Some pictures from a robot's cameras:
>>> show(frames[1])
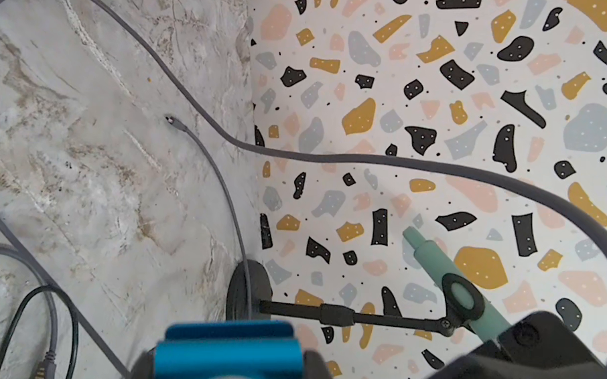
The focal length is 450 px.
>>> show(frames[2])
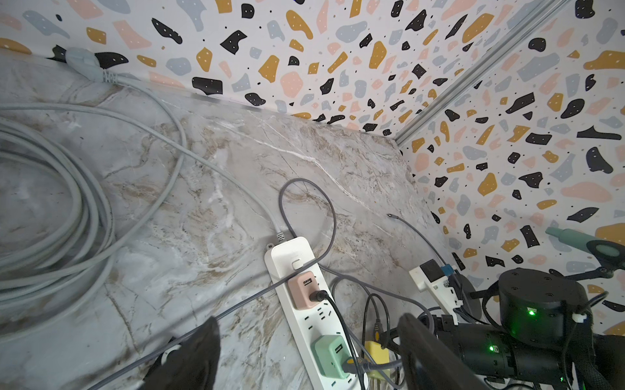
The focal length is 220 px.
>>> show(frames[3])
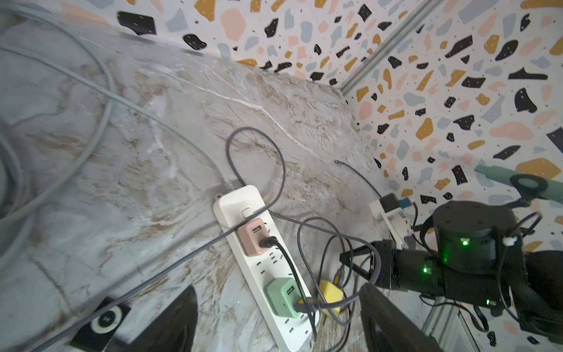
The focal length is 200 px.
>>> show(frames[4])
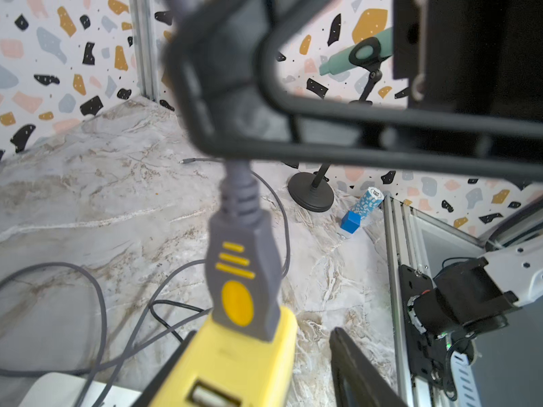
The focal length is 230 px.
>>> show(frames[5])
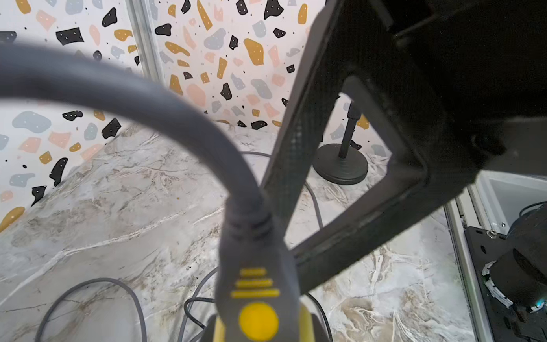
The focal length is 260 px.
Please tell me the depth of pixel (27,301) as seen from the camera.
0.336 metres
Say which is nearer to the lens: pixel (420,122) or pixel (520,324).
pixel (420,122)
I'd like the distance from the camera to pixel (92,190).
0.483 metres
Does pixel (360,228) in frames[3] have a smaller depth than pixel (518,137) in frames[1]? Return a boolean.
true
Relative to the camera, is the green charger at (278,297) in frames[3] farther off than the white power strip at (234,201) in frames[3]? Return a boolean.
false
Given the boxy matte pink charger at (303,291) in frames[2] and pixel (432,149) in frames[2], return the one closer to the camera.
the boxy matte pink charger at (303,291) in frames[2]
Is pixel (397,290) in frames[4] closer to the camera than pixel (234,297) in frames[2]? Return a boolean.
false
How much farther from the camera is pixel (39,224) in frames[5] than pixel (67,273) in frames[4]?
0.126 metres
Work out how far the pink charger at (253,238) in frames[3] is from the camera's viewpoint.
0.248 metres
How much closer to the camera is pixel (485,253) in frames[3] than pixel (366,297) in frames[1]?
0.537 metres
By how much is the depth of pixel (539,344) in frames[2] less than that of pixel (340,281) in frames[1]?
0.527 metres
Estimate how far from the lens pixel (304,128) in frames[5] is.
0.070 metres
